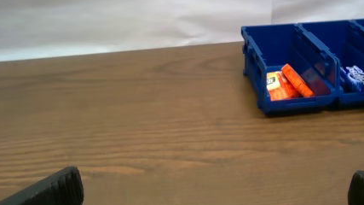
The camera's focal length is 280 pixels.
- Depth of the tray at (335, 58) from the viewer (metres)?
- 0.361 meters
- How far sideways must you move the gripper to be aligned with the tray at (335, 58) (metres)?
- Right: 0.147 meters
